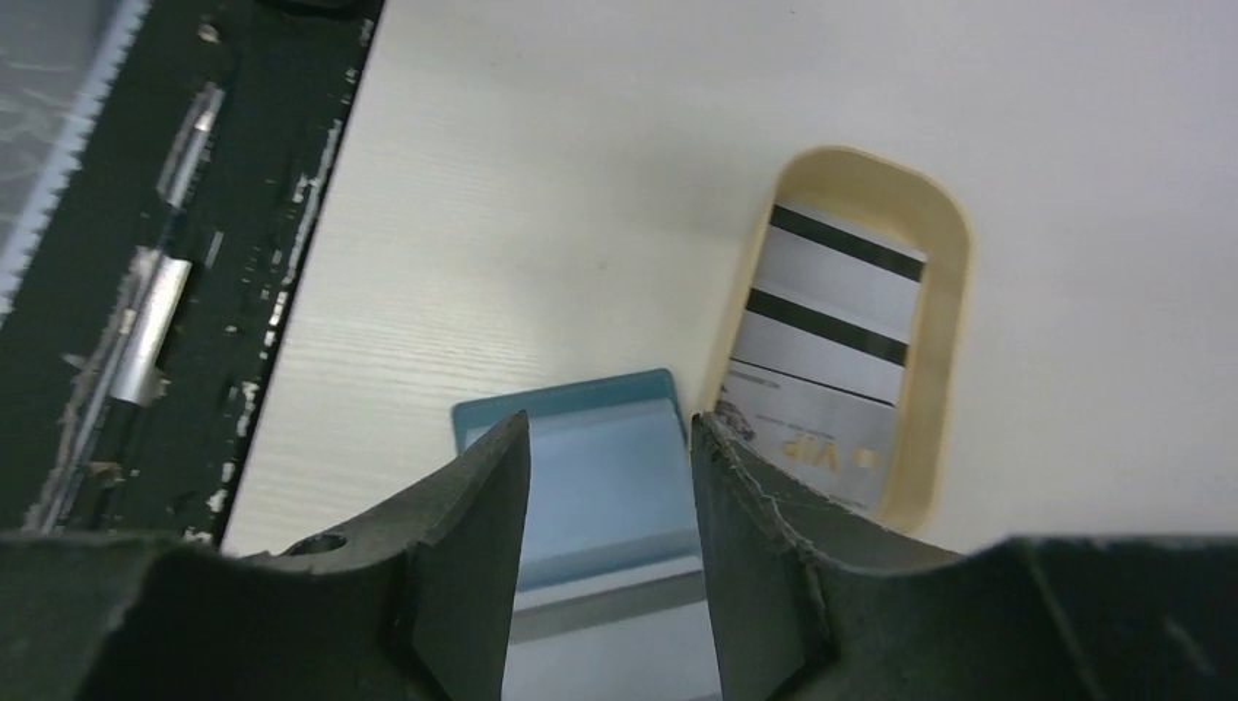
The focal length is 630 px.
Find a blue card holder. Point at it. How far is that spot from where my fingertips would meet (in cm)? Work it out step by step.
Where the fingertips would meet: pixel (609, 424), depth ~ 15.0 cm
Blue card holder: pixel (612, 511), depth ~ 27.1 cm
Forward = object depth - fingertip depth = 27.1 - 15.0 = 12.1 cm
Right of the fingertips ~ 0.0 cm
Down from the fingertips ~ 5.2 cm
Total distance = sqrt(forward**2 + right**2 + down**2) = sqrt(12.1**2 + 0.0**2 + 5.2**2) = 13.2 cm
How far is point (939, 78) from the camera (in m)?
0.383
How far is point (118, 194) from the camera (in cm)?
30.3
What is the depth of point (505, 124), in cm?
34.0
